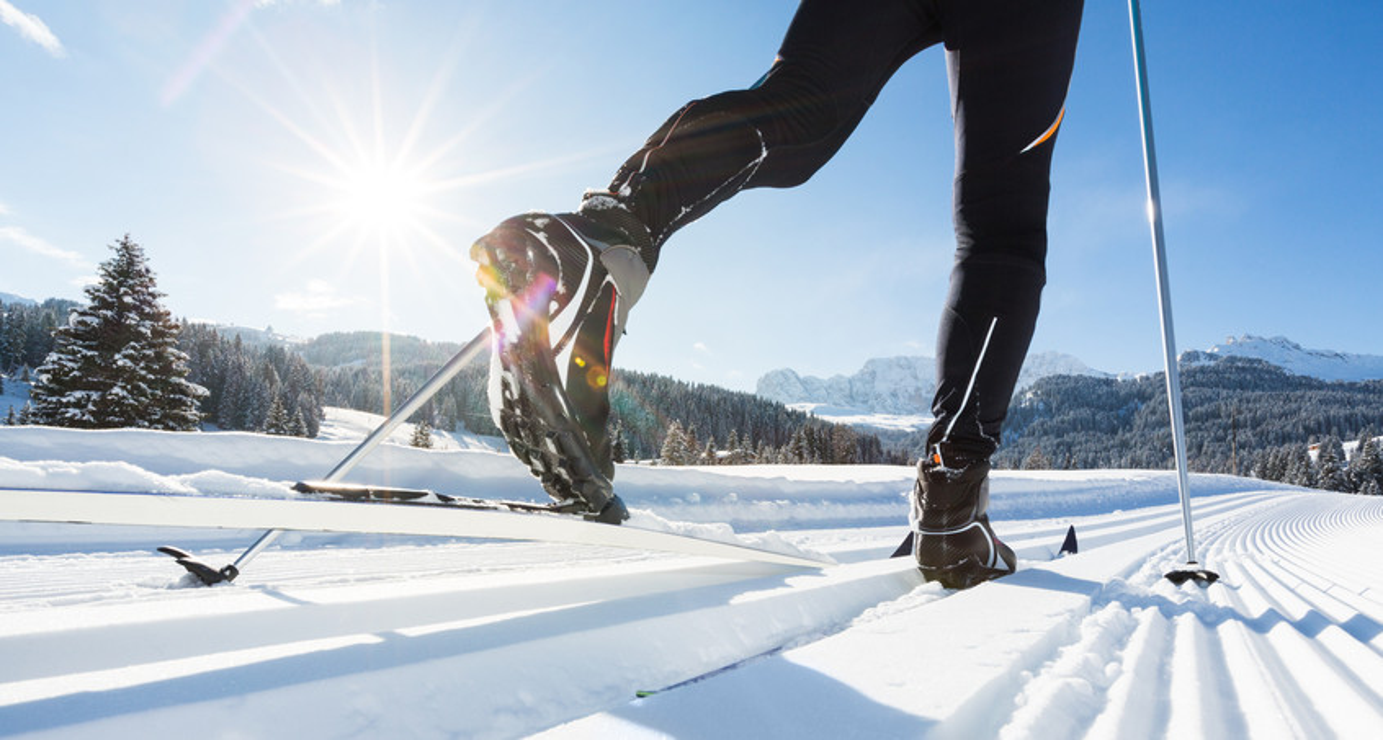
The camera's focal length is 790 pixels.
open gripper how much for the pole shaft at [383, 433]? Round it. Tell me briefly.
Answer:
About 0.02 meters, judging by the image.
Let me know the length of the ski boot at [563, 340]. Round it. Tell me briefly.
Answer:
Somewhere around 0.29 meters.
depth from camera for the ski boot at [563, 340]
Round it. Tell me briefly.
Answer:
0.81 meters or so.
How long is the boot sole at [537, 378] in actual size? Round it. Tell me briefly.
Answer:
I'd say 0.30 meters.
